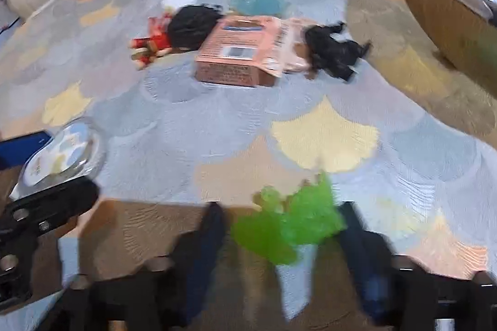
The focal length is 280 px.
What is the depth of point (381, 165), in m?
0.135
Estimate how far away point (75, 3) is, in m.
0.278
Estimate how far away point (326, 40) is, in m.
0.168
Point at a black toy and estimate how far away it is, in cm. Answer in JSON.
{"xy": [333, 56], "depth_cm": 16.7}
